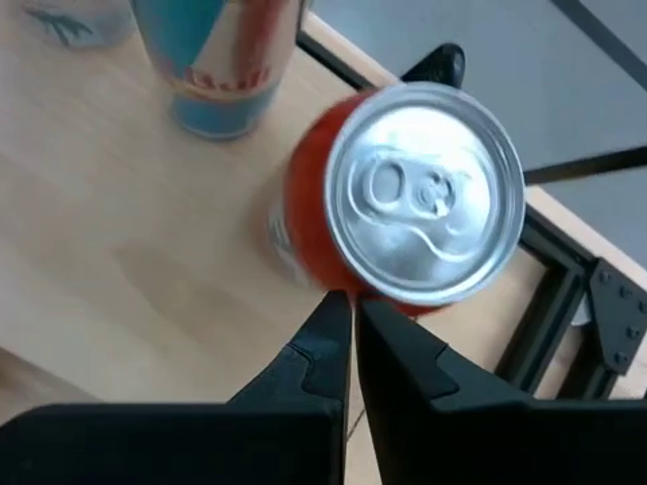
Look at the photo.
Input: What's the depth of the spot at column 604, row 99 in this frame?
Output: 140.2 cm
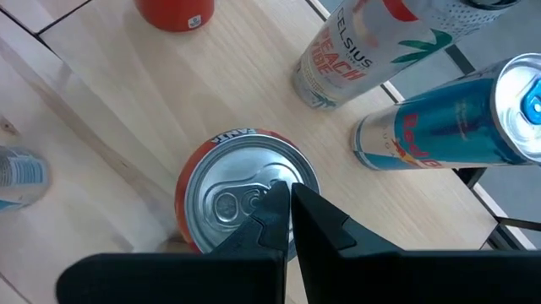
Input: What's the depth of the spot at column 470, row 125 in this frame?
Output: 13.3 cm
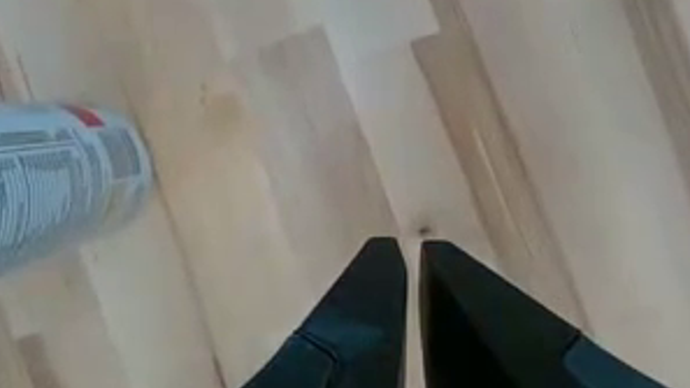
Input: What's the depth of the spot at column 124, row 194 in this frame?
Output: 29.2 cm
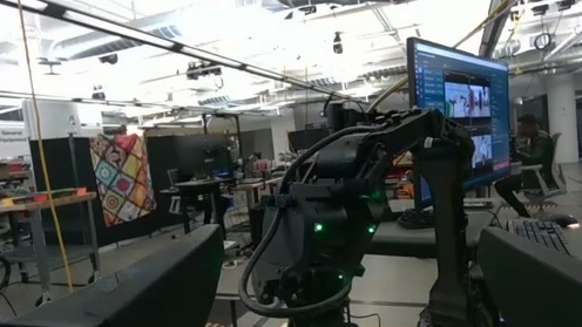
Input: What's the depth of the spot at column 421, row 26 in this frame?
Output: 481.5 cm
